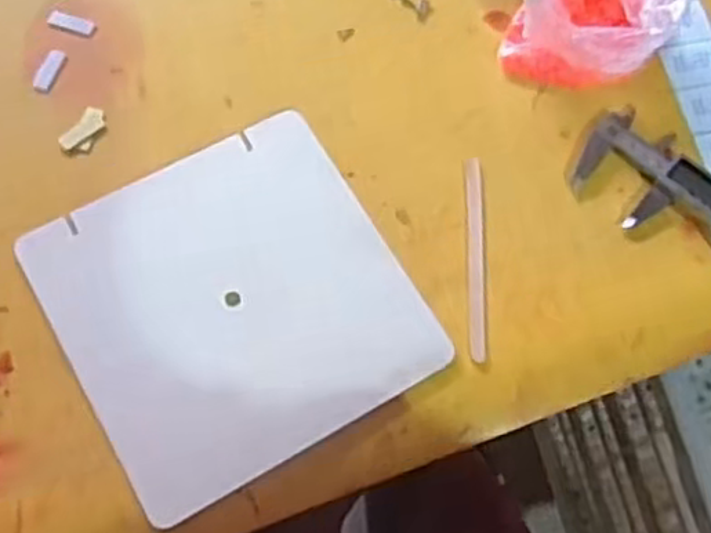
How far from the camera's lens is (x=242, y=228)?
0.51 metres

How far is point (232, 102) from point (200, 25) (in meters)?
0.06

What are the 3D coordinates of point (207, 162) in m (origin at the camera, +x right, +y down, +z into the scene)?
(-0.085, -0.060, 0.530)

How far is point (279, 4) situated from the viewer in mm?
576

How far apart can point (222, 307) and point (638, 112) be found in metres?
0.28

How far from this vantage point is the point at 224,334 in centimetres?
49.0

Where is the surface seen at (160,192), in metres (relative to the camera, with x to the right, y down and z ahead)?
(-0.110, -0.042, 0.518)

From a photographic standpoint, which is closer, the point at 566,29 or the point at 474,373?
the point at 474,373

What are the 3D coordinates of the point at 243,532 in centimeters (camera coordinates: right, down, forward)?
(-5.6, 13.4, 46.2)

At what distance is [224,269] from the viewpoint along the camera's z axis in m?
0.50

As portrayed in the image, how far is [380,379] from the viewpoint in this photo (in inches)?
18.96

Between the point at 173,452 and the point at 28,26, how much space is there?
27.9 centimetres

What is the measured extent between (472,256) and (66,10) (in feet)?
0.95

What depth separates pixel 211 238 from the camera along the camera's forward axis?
50.9 cm

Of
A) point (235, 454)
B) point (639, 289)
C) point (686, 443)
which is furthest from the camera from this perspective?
point (686, 443)

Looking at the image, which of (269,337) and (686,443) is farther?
(686,443)

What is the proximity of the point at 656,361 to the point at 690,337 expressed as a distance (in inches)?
0.96

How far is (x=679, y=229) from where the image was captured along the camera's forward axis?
528 millimetres

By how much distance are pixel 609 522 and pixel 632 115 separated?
374 mm

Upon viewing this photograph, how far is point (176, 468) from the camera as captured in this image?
460mm

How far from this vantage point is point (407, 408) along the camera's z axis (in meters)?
0.49

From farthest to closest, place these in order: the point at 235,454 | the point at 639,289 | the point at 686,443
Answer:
the point at 686,443
the point at 639,289
the point at 235,454
